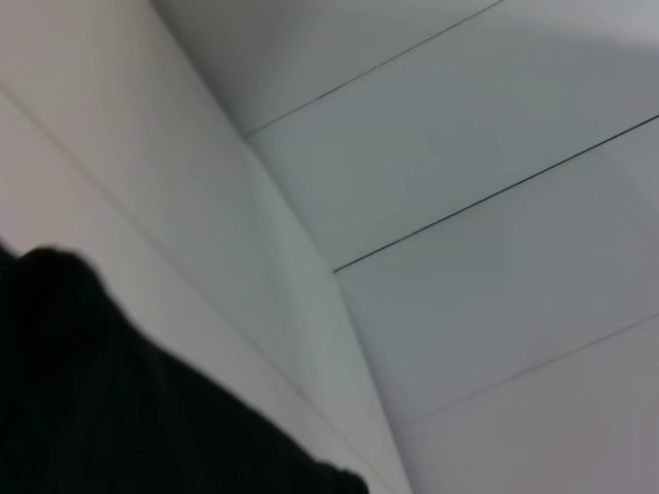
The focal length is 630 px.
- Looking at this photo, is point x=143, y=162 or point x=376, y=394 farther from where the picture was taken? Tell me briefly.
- That's point x=376, y=394.
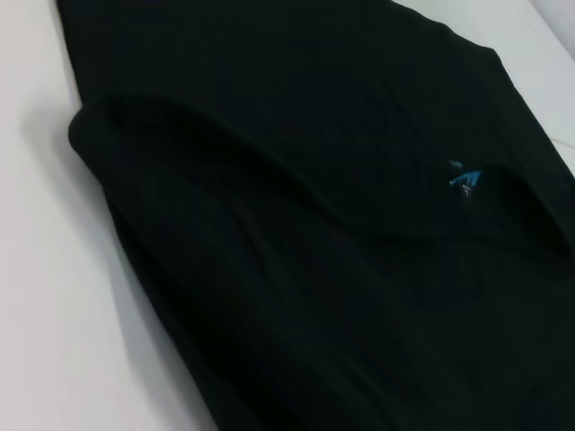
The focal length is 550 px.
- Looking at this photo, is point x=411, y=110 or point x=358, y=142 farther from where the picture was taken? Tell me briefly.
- That's point x=411, y=110.
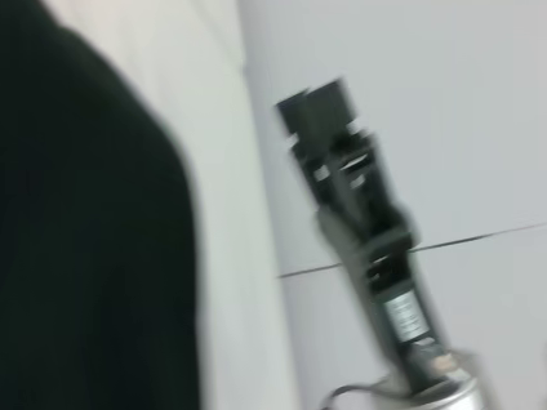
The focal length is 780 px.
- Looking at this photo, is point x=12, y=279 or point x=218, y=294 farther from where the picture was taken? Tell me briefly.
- That's point x=218, y=294.
